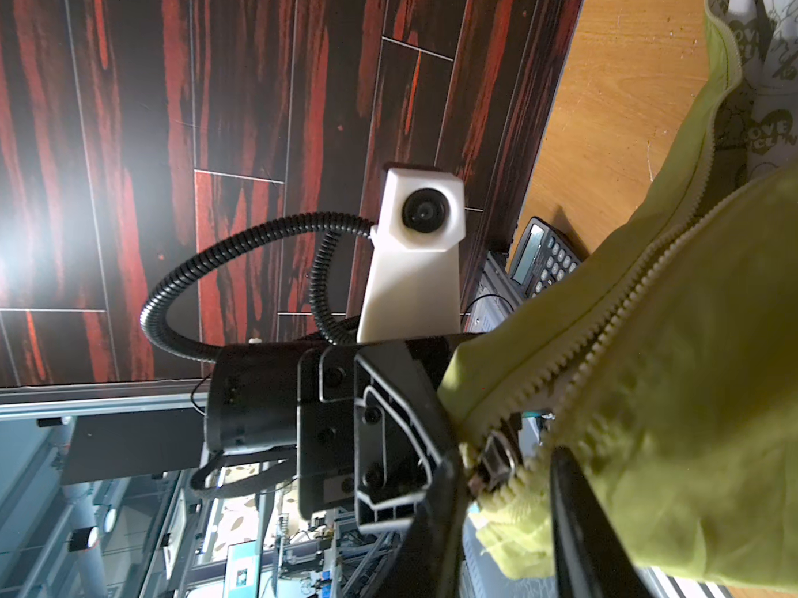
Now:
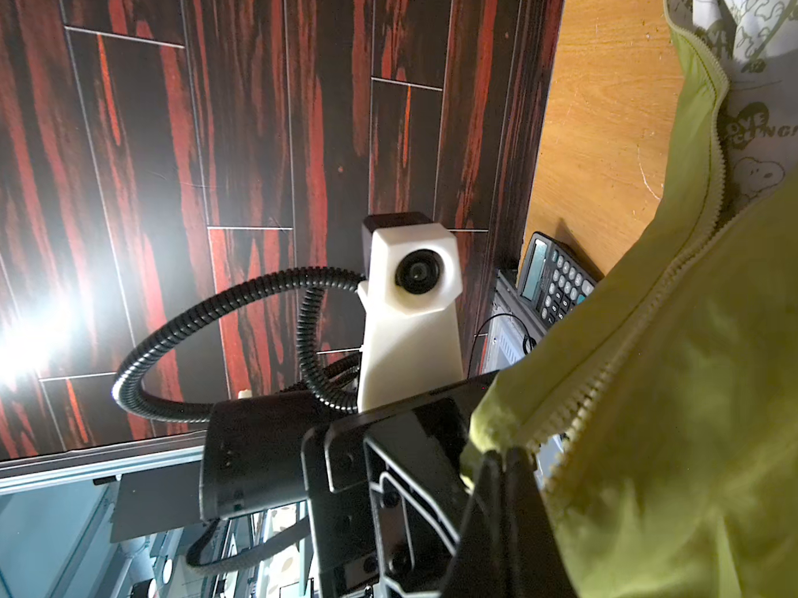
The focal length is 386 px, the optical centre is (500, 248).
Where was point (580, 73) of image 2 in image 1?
[596, 62]
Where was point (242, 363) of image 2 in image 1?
[217, 316]
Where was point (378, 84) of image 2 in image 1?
[388, 44]
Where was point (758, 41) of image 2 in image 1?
[794, 48]
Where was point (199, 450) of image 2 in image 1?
[161, 399]
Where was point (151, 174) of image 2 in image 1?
[138, 105]
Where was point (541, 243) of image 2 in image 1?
[538, 229]
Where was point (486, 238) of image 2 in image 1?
[480, 217]
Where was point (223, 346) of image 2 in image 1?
[200, 296]
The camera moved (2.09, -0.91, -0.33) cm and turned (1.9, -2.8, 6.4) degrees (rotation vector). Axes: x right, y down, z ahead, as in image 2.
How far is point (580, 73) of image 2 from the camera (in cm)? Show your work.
Match in image 1: (596, 62)
Lens distortion: small, but non-square pixels can throw off triangulation
Depth ≈ 53.9 cm
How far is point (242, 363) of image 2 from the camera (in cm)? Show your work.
Match in image 1: (217, 316)
Lens distortion: small
Corrected for the turn = (217, 316) rotated by (-1.9, 2.8, -6.4) degrees = (253, 356)
Parallax in x = 253 - 242 = 11 px
Pixels from centre = 253 - 500 = -247 px
Depth = (focal length * move right - pixels from centre * move ahead) / parallax = (386 * 2.09 - (-247) * (-0.33)) / 11 = (806.74 - 81.51) / 11 = 725.23 / 11 = 65.9 cm
